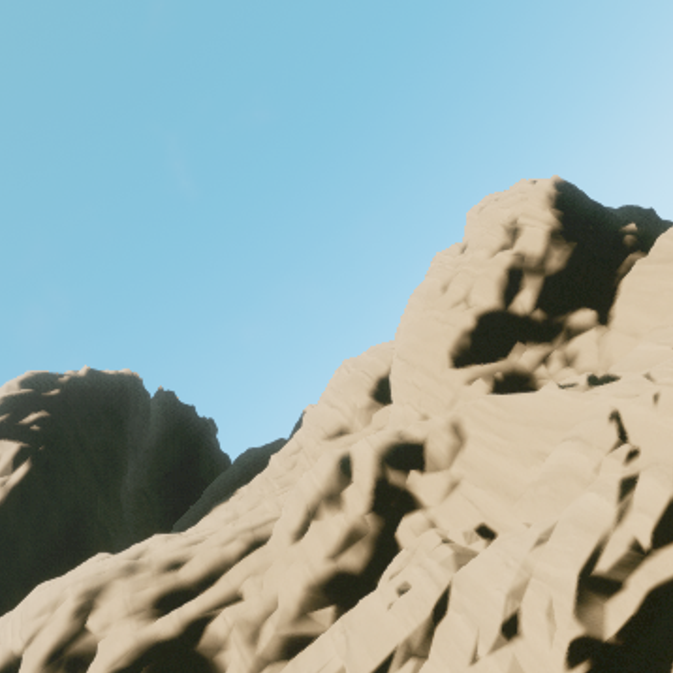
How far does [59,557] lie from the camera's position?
4479 cm

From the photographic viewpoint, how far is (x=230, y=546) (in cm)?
2785

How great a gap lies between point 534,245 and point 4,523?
4021 centimetres

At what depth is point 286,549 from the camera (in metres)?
25.9

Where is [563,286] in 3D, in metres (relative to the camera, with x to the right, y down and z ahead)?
(10.22, -2.50, 28.57)

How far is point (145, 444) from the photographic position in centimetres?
6825

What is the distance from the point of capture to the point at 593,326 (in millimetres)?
26679

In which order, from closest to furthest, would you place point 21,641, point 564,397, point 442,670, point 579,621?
point 579,621
point 442,670
point 564,397
point 21,641

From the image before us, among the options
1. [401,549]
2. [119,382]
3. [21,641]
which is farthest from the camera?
[119,382]

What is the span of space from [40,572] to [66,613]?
1969cm

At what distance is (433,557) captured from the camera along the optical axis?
66.2 ft

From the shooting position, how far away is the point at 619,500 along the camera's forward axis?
597 inches

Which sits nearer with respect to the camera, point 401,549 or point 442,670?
point 442,670

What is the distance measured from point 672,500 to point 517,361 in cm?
1236

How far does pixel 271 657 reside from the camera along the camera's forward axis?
2267 centimetres

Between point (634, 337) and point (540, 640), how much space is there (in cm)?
1390

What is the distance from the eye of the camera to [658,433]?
15.7 meters

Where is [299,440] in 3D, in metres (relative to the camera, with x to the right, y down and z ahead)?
(-2.69, 6.68, 41.87)

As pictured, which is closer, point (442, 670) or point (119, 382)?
point (442, 670)

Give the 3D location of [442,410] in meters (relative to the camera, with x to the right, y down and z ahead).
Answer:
(4.21, 2.82, 25.96)

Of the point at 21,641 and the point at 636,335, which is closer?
the point at 636,335

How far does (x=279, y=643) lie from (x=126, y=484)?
4515 cm

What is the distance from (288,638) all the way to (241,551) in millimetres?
5785
